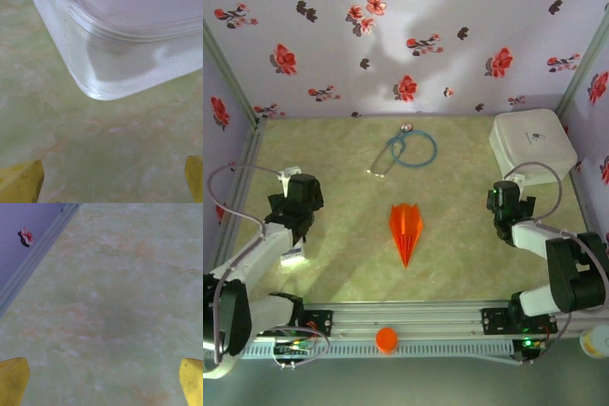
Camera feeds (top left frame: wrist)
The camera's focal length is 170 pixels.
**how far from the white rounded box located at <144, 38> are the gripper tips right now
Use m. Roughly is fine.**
0.09 meters

